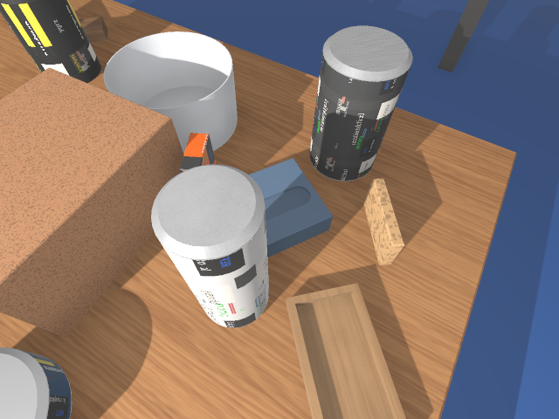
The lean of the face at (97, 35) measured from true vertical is 0°.
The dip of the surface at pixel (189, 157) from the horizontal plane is 0°.
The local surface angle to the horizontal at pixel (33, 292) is 90°.
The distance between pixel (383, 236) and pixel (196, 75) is 0.28 m.
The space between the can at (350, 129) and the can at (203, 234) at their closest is 0.12 m.
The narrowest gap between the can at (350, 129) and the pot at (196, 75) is 0.09 m.
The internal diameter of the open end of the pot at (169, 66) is 0.12 m.
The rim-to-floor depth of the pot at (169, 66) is 0.07 m.
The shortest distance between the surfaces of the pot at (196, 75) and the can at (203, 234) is 0.13 m.
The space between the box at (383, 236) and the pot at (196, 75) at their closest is 0.16 m.
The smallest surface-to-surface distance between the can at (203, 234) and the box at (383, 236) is 0.10 m.
